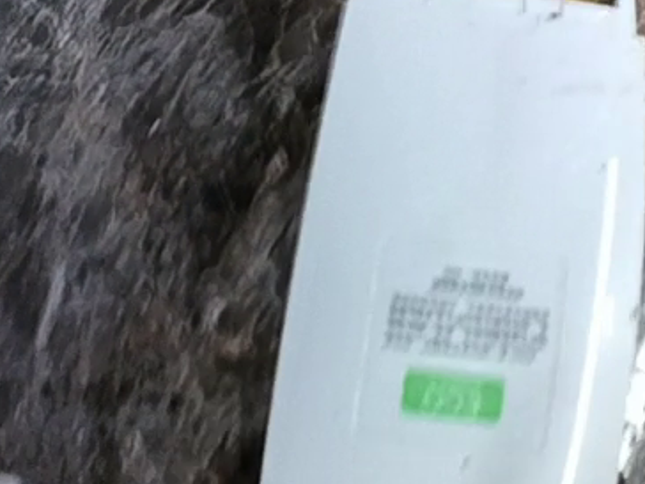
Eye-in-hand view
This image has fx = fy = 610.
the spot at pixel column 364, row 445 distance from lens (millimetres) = 86
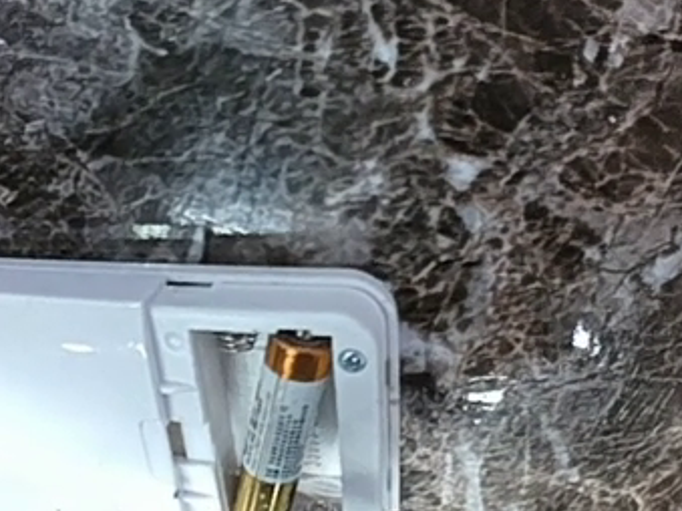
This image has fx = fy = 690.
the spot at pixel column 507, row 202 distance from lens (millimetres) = 102
